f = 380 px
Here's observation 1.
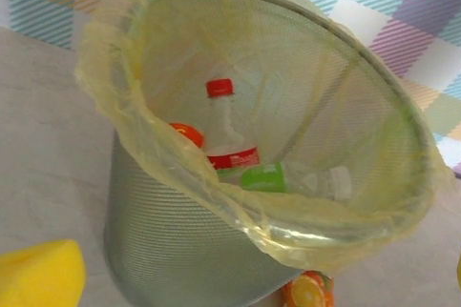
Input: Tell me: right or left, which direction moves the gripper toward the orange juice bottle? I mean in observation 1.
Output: right
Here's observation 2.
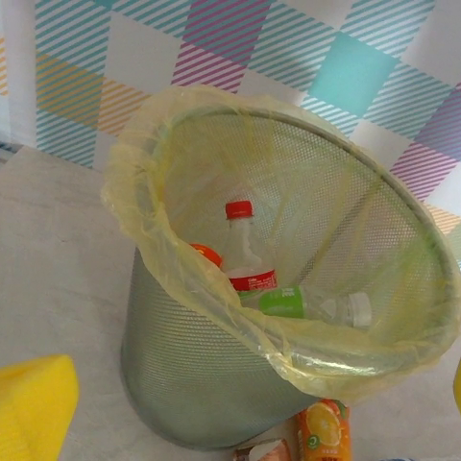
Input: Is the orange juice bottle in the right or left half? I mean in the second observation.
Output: right
